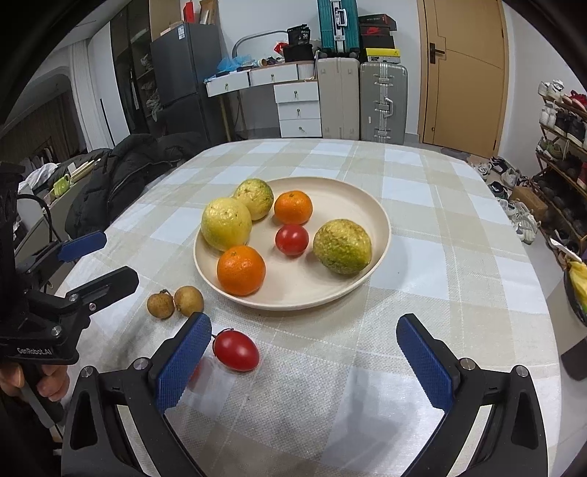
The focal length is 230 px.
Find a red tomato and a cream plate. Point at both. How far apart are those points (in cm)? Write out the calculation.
Red tomato: pixel (292, 239), depth ~ 21.0 cm
Cream plate: pixel (296, 284), depth ~ 20.2 cm
Gap in the image plane ~ 4.1 cm
Depth gap = 21.0 - 20.2 = 0.8 cm
Distance = sqrt(gap in the image plane**2 + depth gap**2) = sqrt(4.1**2 + 0.8**2) = 4.2 cm
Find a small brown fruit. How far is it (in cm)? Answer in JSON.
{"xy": [188, 298], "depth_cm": 17.4}
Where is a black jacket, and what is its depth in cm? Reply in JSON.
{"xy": [119, 178], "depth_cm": 57.1}
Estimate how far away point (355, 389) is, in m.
0.134
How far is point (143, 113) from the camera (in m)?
1.715
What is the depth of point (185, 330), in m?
0.087
